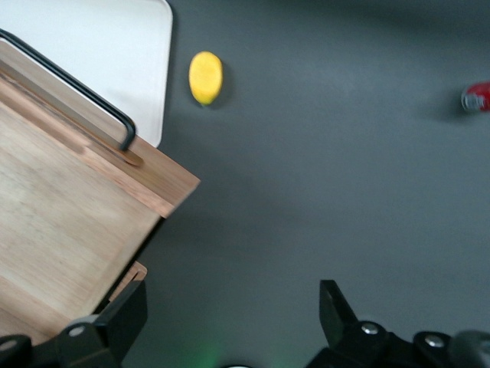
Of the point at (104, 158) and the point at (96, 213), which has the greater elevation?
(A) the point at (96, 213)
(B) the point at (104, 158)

B

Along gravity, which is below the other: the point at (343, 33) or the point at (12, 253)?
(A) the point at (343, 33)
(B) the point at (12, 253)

A

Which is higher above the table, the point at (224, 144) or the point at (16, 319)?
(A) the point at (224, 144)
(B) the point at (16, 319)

B

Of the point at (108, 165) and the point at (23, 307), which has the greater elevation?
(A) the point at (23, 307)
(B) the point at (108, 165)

B

